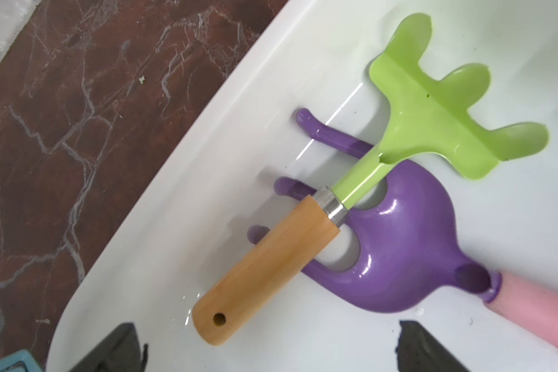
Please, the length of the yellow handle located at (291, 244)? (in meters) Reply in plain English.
From one end to the other, the yellow handle located at (291, 244) is roughly 0.08 m.
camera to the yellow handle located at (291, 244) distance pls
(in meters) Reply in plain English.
The yellow handle located at (291, 244) lies at roughly 0.14 m from the camera.
